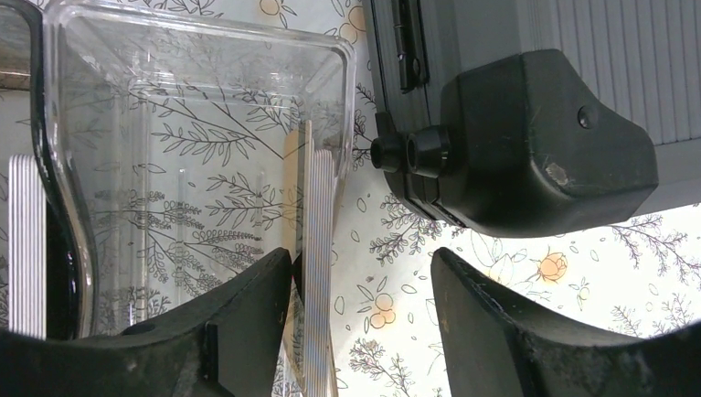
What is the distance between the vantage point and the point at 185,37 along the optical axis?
11.6 centimetres

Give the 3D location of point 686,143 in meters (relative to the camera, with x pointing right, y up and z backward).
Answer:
(0.095, 0.016, -0.108)

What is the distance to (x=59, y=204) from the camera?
108mm

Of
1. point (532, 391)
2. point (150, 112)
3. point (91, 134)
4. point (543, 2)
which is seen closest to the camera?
point (532, 391)

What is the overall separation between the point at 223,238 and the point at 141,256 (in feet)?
0.110

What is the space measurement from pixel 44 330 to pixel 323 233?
0.270 feet

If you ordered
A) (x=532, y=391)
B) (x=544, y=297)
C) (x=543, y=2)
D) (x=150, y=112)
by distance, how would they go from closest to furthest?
(x=532, y=391) < (x=543, y=2) < (x=150, y=112) < (x=544, y=297)

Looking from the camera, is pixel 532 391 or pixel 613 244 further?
pixel 613 244

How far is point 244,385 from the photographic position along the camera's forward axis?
0.091 meters

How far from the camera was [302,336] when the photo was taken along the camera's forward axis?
0.124m

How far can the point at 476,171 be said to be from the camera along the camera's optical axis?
10.7 cm

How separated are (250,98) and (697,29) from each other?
15.7 cm

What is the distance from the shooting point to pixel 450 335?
4.59 inches

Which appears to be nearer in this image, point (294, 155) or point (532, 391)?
point (532, 391)

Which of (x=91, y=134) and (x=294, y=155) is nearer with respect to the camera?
(x=91, y=134)

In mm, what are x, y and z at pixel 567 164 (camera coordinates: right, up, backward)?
(55, 9, -99)

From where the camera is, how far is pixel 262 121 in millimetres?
178

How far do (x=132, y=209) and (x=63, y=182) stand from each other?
0.196 ft

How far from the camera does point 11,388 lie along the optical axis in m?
0.037

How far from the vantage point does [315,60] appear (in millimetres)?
142

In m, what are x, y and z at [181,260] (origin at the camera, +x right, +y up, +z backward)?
(-0.073, -0.027, -0.171)

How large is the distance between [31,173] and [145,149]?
0.059 meters

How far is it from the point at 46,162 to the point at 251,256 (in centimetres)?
9.0
